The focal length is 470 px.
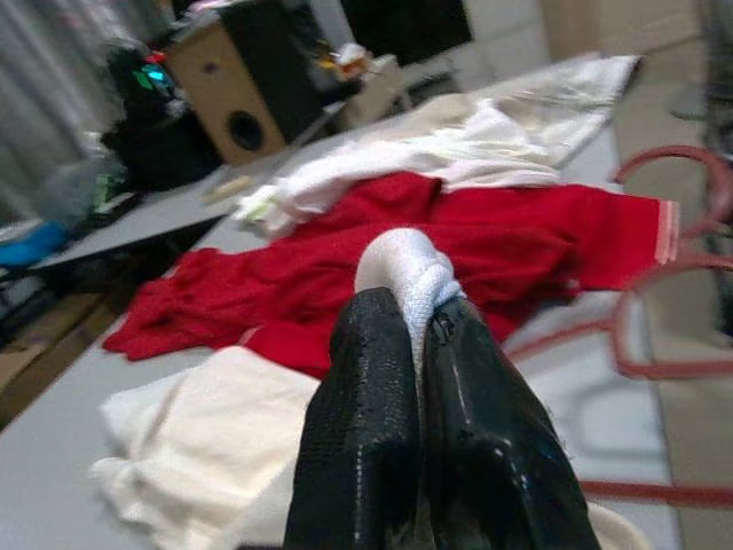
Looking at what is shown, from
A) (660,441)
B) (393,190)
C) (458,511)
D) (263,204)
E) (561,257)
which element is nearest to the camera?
(458,511)

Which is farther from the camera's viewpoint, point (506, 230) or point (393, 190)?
point (393, 190)

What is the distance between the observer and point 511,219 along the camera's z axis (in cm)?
40.7

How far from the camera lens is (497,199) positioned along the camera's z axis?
441 millimetres

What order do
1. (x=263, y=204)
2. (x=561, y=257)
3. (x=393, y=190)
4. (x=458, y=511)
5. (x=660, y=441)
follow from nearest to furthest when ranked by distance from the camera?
(x=458, y=511)
(x=660, y=441)
(x=561, y=257)
(x=393, y=190)
(x=263, y=204)

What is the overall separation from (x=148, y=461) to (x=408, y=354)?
363 millimetres

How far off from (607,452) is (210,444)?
0.892ft

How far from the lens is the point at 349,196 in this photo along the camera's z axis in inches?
21.65

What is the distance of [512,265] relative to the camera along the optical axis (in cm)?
35.0

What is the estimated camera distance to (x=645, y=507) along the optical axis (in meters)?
0.229

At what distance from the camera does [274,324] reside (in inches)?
17.71

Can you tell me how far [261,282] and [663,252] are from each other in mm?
414

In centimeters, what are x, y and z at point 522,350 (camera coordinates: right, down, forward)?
(11.3, 5.5, 34.2)

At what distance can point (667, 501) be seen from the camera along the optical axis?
228 millimetres

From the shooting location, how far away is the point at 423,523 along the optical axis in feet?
0.222

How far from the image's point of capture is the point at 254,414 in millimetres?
360

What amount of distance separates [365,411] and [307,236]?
0.553 m

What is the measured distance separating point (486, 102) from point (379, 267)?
65.4cm

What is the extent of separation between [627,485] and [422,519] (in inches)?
8.91

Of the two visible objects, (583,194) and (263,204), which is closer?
(583,194)

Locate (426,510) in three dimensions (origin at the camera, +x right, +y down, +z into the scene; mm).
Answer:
(8, 34, 67)

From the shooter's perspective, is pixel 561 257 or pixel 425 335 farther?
pixel 561 257

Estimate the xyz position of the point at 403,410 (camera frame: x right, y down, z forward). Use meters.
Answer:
(0.005, 0.018, 0.062)
